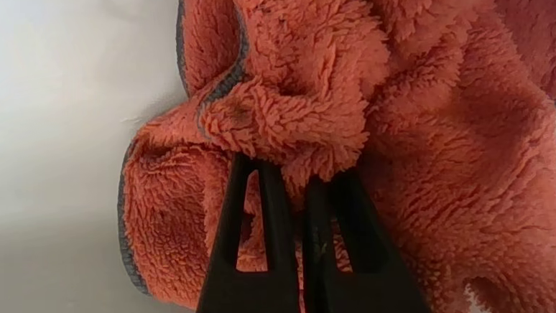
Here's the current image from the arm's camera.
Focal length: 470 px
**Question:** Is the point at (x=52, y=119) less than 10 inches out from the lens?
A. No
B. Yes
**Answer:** B. Yes

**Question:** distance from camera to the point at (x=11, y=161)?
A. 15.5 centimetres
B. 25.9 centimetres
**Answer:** A. 15.5 centimetres

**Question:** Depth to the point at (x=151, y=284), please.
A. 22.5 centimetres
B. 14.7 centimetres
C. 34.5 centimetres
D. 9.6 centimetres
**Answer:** B. 14.7 centimetres

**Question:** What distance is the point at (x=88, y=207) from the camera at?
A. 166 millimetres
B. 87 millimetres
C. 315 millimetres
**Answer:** A. 166 millimetres

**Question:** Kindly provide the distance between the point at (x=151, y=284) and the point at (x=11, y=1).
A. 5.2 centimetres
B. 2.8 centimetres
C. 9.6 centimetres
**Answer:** C. 9.6 centimetres

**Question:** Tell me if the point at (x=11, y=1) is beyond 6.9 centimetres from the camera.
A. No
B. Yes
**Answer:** B. Yes

